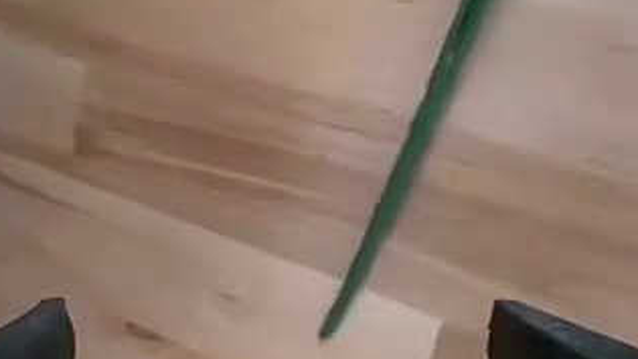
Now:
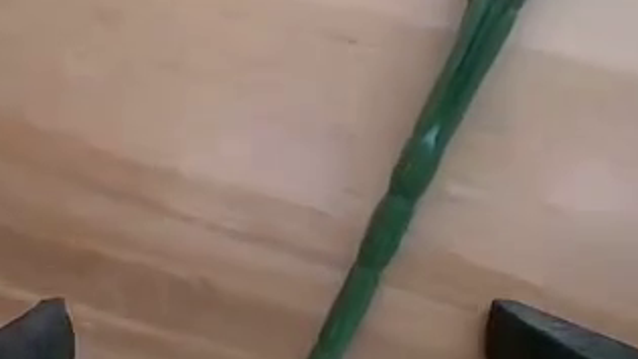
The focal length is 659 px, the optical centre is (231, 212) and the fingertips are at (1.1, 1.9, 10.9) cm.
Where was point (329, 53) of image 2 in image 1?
[394, 10]
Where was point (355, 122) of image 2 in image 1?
[408, 53]
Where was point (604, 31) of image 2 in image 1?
out of view
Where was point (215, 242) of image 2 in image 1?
[327, 132]
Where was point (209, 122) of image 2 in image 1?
[322, 59]
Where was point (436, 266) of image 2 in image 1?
[457, 141]
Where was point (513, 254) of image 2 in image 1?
[506, 132]
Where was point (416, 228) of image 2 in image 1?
[444, 118]
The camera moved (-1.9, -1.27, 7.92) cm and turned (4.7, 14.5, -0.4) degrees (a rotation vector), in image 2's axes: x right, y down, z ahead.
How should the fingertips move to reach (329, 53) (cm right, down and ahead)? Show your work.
In image 1: (394, 10)
Lens distortion: small
Without the rotation = (394, 10) rotated by (-4.7, -14.5, 0.4) degrees = (224, 73)
Disparity in x = 224 − 329 = -105 px
Pixels from centre = 224 − 231 = -7 px
Depth = (focal length × move right − pixels from centre × move ahead) ÷ disparity = (659 × (-1.9) − (-7) × 7.92) ÷ (-105) = (-1252.1 − (-55.44)) ÷ (-105) = -1196.66 ÷ (-105) = 11.4 cm
Right of the camera = (x − centre x) × depth ÷ focal length = (329 − 231) × 11.4 ÷ 659 = 1.7 cm
Down from the camera = (y − centre y) × depth ÷ focal length = (53 − 212) × 11.4 ÷ 659 = -2.8 cm
From the fingertips = (right, down, depth) − fingertips = (1.7, -2.8, 11.4) − (1.1, 1.9, 10.9) = (0.6, -4.7, 0.5) cm
Between the fingers? no
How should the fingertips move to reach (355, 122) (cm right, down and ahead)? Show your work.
In image 1: (408, 53)
Lens distortion: small
Without the rotation = (408, 53) rotated by (-4.7, -14.5, 0.4) degrees = (237, 114)
Disparity in x = 237 − 355 = -118 px
Pixels from centre = 237 − 231 = 6 px
Depth = (focal length × move right − pixels from centre × move ahead) ÷ disparity = (659 × (-1.9) − 6 × 7.92) ÷ (-118) = (-1252.1 − 47.52) ÷ (-118) = -1299.62 ÷ (-118) = 11.0 cm
Right of the camera = (x − centre x) × depth ÷ focal length = (355 − 231) × 11.0 ÷ 659 = 2.1 cm
Down from the camera = (y − centre y) × depth ÷ focal length = (122 − 212) × 11.0 ÷ 659 = -1.5 cm
From the fingertips = (right, down, depth) − fingertips = (2.1, -1.5, 11.0) − (1.1, 1.9, 10.9) = (1.0, -3.4, 0.1) cm
Between the fingers? no
